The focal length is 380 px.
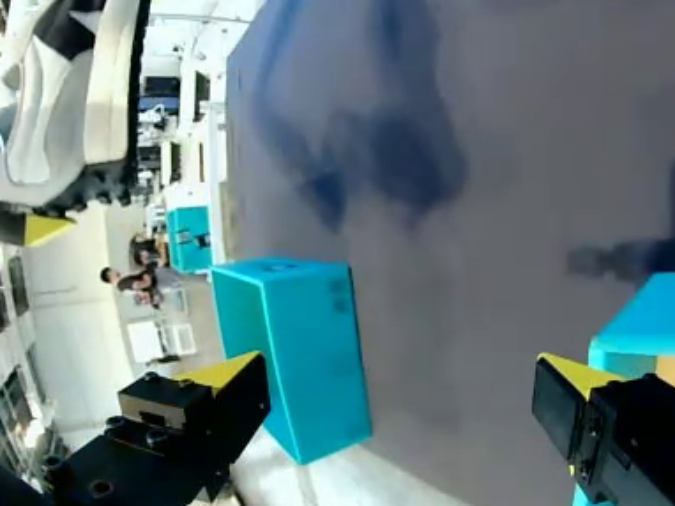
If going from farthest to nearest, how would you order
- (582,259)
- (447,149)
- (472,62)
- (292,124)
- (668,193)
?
(292,124)
(447,149)
(472,62)
(582,259)
(668,193)

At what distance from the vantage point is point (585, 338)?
26.2 centimetres

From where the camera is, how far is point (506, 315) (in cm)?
33.4

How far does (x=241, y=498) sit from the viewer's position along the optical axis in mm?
7523

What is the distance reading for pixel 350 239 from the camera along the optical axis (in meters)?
0.551

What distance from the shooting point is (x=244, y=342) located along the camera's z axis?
84.3cm

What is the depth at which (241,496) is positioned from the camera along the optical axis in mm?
7675

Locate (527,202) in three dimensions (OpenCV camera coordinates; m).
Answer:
(0.167, -0.043, 0.297)

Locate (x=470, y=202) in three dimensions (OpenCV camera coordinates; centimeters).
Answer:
(13.3, -5.0, 35.4)

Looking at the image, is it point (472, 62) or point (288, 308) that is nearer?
point (472, 62)

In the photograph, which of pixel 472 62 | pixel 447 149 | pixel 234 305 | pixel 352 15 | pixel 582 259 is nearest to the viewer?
pixel 582 259

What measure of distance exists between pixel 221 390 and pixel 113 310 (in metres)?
7.167

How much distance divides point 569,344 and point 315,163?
0.476 m

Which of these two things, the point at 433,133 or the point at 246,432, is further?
the point at 433,133

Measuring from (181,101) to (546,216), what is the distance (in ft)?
13.736

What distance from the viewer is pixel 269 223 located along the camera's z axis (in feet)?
2.712

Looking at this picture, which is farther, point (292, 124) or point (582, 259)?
point (292, 124)

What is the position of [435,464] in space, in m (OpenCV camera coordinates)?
(0.124, 0.302, 0.456)

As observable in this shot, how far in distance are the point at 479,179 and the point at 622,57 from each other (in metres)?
0.182

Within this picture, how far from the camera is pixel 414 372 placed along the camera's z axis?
0.466m

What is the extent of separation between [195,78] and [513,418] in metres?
4.323

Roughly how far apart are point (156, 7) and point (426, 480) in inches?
183.92

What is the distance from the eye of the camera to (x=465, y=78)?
0.333 metres
